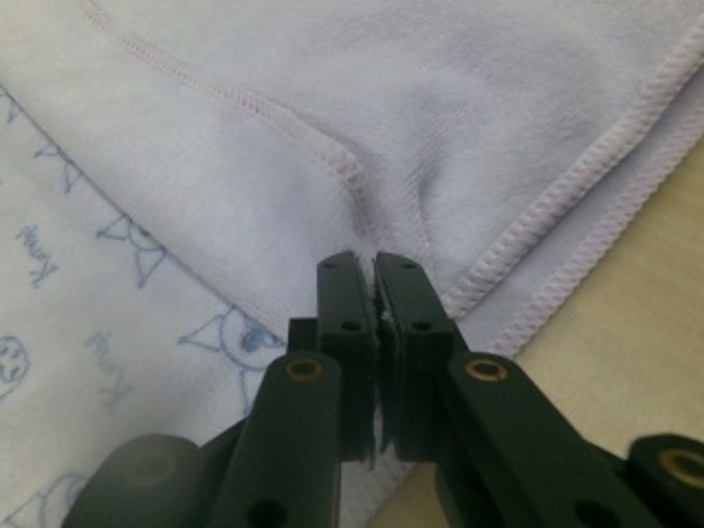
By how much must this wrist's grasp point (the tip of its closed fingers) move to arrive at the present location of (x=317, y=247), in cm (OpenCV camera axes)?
(-1.1, -1.1, 1.0)

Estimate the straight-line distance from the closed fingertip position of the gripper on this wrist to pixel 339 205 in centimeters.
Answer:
2.3

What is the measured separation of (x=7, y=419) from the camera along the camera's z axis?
13.5cm

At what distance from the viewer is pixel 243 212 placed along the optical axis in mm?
140

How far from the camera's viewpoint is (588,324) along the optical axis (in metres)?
0.102

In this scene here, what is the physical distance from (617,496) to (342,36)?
0.161 m

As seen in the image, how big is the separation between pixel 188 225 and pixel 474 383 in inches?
4.24

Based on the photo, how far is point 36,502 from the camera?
0.383 ft

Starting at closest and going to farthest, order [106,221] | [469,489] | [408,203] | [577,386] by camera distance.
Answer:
[469,489] → [577,386] → [408,203] → [106,221]

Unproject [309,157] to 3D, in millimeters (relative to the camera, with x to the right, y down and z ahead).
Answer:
(-12, -30, 134)

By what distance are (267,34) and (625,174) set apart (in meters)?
0.132

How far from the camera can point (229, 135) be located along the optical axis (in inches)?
6.34

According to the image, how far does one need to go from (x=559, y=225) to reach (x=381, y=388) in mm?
59

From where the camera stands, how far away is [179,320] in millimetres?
132

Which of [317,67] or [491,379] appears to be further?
[317,67]

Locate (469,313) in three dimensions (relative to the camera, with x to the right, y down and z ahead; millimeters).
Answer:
(27, 11, 111)

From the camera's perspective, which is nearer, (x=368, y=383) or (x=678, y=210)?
(x=368, y=383)

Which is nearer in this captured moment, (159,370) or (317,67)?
(159,370)

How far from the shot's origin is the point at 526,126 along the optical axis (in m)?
0.128

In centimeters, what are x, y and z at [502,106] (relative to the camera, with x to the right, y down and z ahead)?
(4.1, -4.3, 13.4)

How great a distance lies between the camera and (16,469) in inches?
4.90

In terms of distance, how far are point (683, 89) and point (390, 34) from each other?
0.288 ft

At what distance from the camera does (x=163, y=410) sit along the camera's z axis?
4.67 inches

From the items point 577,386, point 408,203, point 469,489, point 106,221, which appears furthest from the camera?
point 106,221

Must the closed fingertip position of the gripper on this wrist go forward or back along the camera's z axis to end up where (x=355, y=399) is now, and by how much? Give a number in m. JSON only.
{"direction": "back", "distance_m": 0.035}

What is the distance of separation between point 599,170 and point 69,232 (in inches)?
6.55

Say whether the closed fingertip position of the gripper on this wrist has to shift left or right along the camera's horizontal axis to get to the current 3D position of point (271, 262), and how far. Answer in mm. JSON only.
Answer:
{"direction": "left", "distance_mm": 23}
